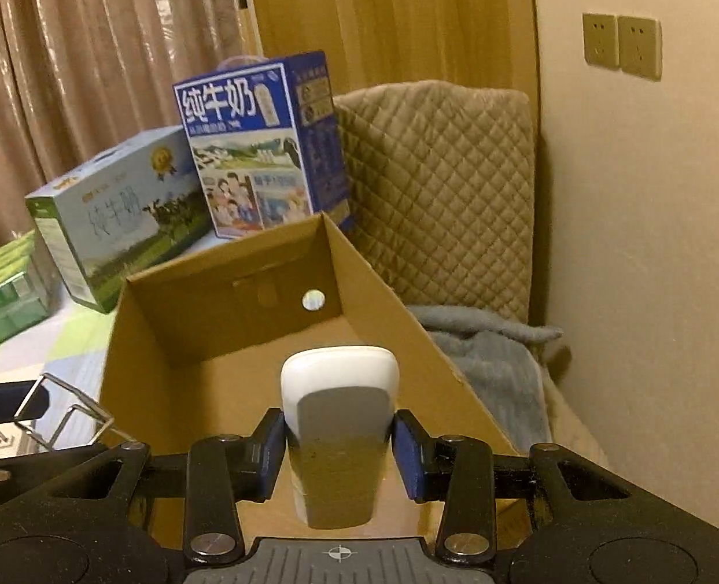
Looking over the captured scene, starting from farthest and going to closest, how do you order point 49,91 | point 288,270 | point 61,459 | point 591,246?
point 49,91, point 591,246, point 288,270, point 61,459

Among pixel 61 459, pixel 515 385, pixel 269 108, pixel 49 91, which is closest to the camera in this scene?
pixel 61 459

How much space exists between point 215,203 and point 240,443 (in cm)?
64.1

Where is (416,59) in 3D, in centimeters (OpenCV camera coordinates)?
(10.0, -39.8, 66.4)

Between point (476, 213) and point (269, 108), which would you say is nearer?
point (269, 108)

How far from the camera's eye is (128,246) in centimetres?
59.9

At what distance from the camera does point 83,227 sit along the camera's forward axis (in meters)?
0.518

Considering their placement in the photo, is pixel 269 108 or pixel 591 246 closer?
pixel 269 108

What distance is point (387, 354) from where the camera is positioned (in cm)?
13.3

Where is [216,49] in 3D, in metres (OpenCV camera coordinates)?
(-0.489, -0.861, 1.295)

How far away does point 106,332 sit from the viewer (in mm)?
542

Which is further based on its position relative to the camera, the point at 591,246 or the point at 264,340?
the point at 591,246

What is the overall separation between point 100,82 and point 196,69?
381 mm

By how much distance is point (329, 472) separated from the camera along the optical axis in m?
0.138

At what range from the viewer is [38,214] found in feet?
1.687

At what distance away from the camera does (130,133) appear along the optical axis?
1320mm

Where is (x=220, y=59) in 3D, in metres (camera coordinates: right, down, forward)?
(-0.476, -0.826, 1.319)

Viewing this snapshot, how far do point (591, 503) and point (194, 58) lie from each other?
156.8 cm

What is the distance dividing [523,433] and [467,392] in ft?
1.615

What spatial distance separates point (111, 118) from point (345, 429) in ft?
5.356

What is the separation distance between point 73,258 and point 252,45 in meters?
0.656

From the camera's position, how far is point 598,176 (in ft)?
2.146

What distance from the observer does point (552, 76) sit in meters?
0.684
